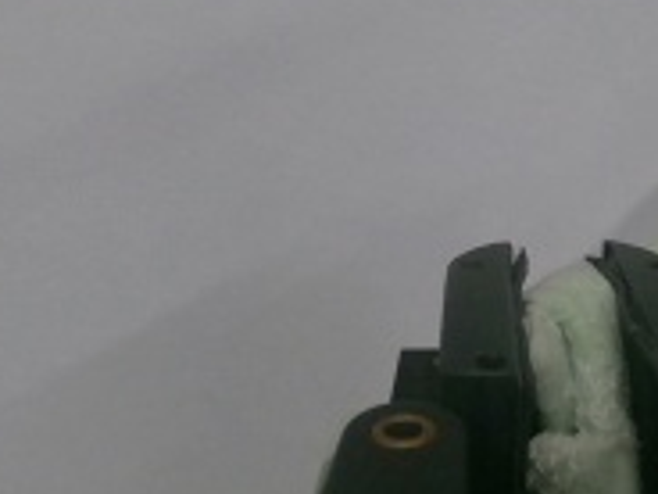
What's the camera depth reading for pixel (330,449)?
0.152m

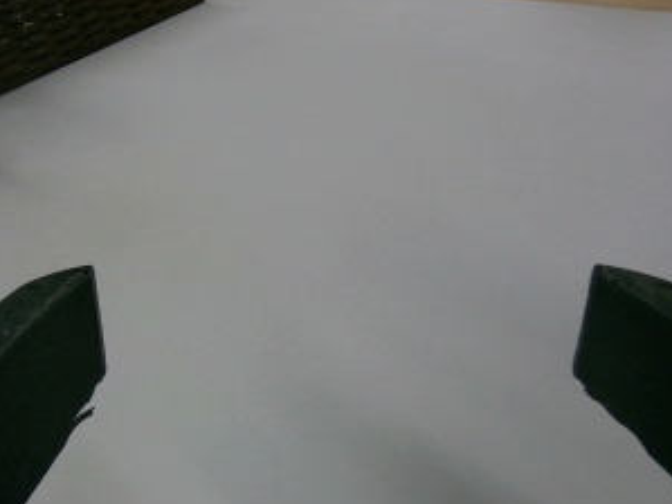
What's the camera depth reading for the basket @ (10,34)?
0.366m

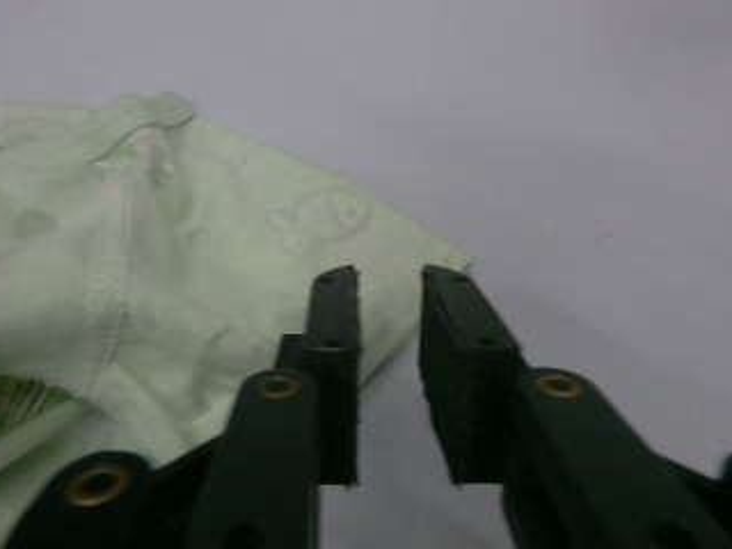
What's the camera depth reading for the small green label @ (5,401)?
0.095m

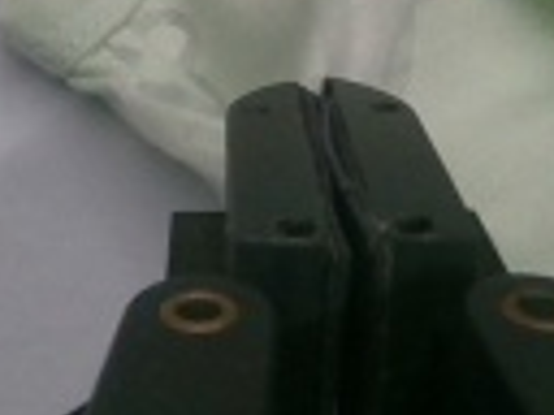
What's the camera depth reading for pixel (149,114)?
0.115m

